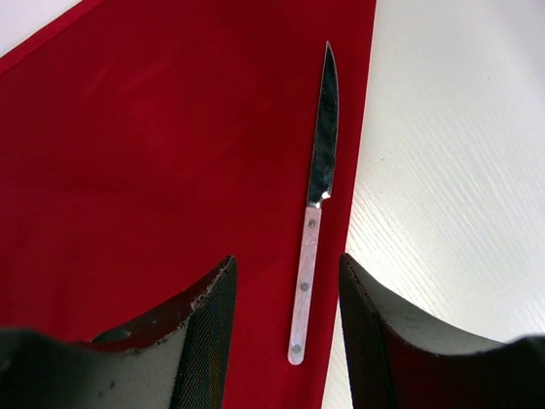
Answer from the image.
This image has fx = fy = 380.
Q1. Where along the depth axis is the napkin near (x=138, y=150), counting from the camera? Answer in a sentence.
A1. The depth at the napkin near (x=138, y=150) is 267 millimetres.

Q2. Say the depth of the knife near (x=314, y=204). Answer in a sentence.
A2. From the viewpoint of this photo, the knife near (x=314, y=204) is 278 millimetres away.

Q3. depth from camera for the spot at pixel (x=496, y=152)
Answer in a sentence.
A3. The camera is separated from the spot at pixel (x=496, y=152) by 295 millimetres.

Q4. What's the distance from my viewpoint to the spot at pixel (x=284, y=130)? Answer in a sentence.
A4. The distance between the lens and the spot at pixel (x=284, y=130) is 276 millimetres.

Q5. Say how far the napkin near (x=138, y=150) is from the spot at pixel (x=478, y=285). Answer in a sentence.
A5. distance from the napkin near (x=138, y=150) to the spot at pixel (x=478, y=285) is roughly 278 millimetres

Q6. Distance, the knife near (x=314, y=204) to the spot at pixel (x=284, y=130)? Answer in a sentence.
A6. As the crow flies, the knife near (x=314, y=204) to the spot at pixel (x=284, y=130) is 58 millimetres.

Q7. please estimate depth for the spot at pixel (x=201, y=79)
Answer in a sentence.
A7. The spot at pixel (x=201, y=79) has a depth from the camera of 270 millimetres.

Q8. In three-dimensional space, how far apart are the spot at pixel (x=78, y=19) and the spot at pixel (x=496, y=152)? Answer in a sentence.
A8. Measured in 3D, the distance from the spot at pixel (x=78, y=19) to the spot at pixel (x=496, y=152) is 321 millimetres.

